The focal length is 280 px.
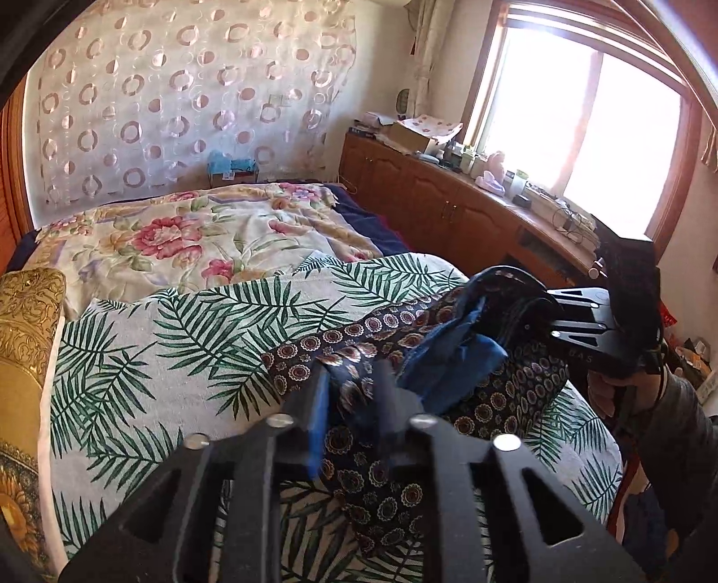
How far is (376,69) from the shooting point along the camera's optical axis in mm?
1536

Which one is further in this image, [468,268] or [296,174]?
[296,174]

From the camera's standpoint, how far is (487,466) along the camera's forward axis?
2.45 inches

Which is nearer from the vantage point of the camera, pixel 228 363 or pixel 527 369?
pixel 527 369

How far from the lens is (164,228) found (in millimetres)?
769

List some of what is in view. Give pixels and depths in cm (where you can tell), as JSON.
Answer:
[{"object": "wooden cabinet", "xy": [449, 202], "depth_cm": 135.5}, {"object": "small dark blue garment", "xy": [449, 354]}, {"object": "floral quilt", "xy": [193, 233], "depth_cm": 78.3}, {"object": "gold pillow", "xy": [27, 359]}]

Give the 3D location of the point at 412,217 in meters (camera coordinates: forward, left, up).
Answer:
(1.592, -0.364, 0.510)

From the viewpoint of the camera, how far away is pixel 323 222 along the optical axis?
1.005m

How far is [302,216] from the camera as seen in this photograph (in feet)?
3.348

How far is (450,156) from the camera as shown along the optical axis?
4.961 feet

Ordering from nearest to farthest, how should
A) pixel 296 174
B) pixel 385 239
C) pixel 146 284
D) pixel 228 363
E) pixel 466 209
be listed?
pixel 228 363 → pixel 146 284 → pixel 385 239 → pixel 466 209 → pixel 296 174

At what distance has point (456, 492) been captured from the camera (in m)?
0.049

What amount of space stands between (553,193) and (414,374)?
1697mm

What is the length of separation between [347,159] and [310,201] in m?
1.017

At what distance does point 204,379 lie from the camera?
19.2 centimetres

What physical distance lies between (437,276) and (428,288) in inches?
1.51

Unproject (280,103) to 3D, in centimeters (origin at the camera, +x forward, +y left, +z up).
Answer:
(142.6, 46.6, 129.6)

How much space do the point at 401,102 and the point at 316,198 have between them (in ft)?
4.337
